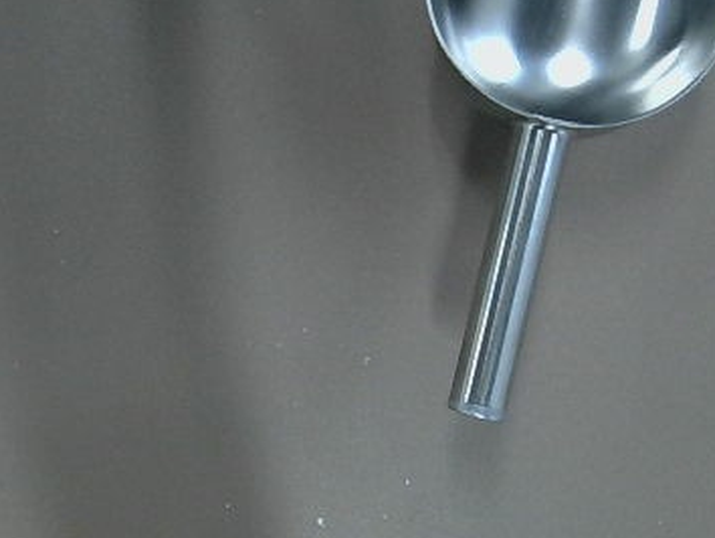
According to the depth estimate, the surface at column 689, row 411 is 361 millimeters from the camera.
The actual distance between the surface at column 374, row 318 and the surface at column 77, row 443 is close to 128 millimeters.
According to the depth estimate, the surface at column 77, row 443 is 360 millimeters from the camera.
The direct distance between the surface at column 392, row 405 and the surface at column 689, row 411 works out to 112 millimeters.
